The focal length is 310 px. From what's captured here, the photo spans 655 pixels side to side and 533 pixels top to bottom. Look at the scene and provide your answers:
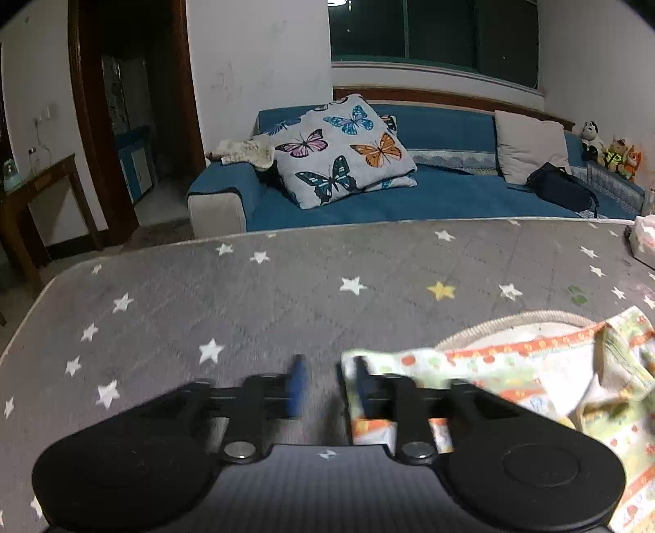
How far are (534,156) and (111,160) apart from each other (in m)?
2.849

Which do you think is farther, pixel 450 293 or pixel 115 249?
pixel 115 249

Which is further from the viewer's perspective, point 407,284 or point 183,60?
point 183,60

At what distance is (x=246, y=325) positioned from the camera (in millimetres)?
252

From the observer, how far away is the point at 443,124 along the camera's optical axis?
1478 mm

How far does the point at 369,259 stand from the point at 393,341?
0.372 ft

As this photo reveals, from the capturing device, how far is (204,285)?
11.74 inches

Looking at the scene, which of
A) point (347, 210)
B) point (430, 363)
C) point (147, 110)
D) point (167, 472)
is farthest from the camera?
point (147, 110)

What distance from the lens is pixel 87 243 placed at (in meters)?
1.797

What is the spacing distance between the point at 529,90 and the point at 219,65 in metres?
2.600

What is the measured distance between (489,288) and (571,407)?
14.7cm

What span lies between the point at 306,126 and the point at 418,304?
1268 millimetres

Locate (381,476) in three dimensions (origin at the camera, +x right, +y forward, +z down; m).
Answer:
(0.010, 0.049, 0.036)

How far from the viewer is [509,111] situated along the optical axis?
5.777 feet

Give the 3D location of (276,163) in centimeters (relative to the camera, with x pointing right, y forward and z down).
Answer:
(-23.2, 124.3, -54.2)

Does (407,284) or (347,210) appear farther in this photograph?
(347,210)

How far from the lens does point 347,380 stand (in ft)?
0.662

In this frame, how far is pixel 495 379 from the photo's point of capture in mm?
188

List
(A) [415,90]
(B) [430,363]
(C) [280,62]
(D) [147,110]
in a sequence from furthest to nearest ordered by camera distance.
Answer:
(D) [147,110], (A) [415,90], (C) [280,62], (B) [430,363]

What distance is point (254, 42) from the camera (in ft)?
4.059

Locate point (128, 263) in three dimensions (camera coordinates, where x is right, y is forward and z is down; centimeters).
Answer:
(-27.0, 34.5, -3.2)

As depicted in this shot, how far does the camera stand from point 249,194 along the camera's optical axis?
3.481 ft

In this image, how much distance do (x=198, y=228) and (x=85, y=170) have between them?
145.6cm
